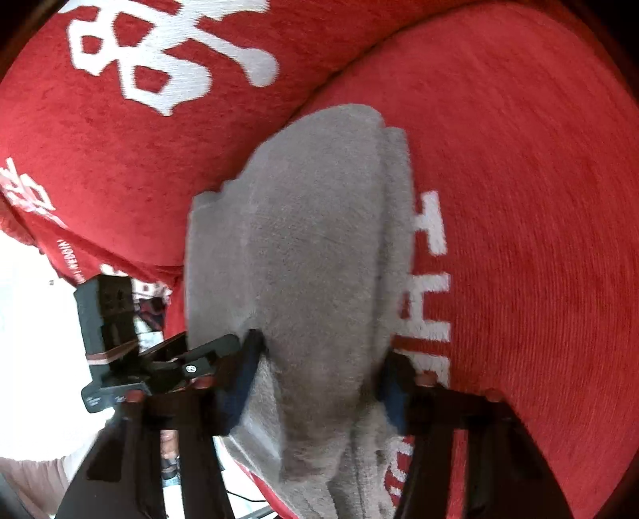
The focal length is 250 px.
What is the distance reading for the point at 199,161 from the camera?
0.686 ft

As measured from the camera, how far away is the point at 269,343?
120 mm

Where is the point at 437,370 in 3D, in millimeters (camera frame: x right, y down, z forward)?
(57, 46, 96)

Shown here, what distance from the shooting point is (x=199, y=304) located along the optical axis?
20.9 cm

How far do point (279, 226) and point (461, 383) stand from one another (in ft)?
0.380

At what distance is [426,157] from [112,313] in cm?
25.0

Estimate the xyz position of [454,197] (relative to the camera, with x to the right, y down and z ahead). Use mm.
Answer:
(65, -34, 95)

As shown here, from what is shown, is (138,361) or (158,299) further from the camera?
(158,299)

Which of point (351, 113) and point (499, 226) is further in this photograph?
point (351, 113)

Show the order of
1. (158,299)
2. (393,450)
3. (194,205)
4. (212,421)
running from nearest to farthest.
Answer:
(212,421)
(393,450)
(194,205)
(158,299)

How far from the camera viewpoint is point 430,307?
102mm

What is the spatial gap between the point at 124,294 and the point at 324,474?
8.71 inches

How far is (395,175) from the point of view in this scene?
11.0 cm

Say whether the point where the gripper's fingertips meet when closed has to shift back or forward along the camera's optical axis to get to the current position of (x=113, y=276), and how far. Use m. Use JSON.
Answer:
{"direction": "forward", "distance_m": 0.038}

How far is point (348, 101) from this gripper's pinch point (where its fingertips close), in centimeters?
16.6

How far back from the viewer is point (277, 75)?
13.3cm

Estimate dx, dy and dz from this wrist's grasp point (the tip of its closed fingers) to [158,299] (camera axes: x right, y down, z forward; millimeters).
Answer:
(-595, 70, 682)

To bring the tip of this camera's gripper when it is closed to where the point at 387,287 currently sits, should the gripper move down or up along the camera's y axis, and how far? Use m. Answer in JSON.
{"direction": "up", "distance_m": 0.029}

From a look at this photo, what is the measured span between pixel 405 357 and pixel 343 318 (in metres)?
0.035

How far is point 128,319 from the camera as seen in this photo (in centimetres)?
17.9

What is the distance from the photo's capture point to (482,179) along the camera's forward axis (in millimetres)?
85

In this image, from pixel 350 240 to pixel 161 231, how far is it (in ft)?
1.160

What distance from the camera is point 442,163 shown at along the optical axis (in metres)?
0.099

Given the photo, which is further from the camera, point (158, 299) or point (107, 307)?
point (158, 299)

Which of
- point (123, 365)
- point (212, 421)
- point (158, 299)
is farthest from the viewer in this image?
point (158, 299)

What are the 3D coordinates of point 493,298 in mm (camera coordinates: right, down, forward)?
(74, 11, 81)

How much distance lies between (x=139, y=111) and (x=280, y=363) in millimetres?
211
